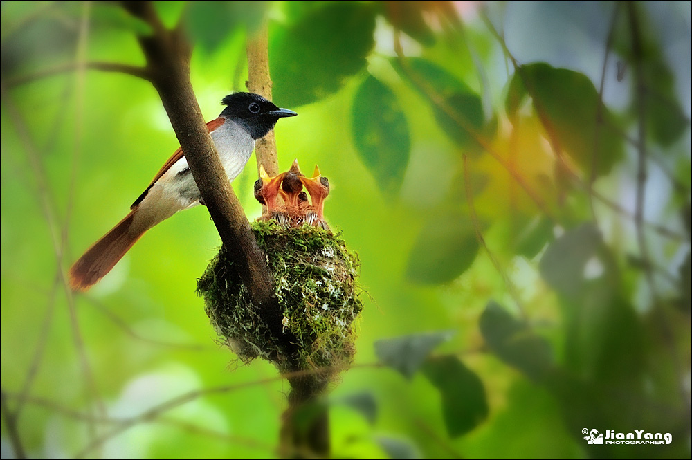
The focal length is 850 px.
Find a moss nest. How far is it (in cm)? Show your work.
Pixel: (298, 297)
Opposite edges: (205, 304), (358, 295)
Span in pixels = √((358 - 205)² + (304 - 295)²) = 153 px
Real span ≈ 8.3 cm
Distance from the camera = focal length × real span / span in pixels = 850 × 8.3 / 153 = 46.1 cm
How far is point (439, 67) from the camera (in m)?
0.467
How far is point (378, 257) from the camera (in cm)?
53.5
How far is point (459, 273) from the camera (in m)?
0.457
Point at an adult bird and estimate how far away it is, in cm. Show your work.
Pixel: (181, 182)
Opposite edges: (71, 286), (268, 101)
Span in pixels = √((268 - 71)² + (286 - 101)²) = 270 px
Real span ≈ 16.4 cm
Distance from the camera = focal length × real span / span in pixels = 850 × 16.4 / 270 = 51.6 cm
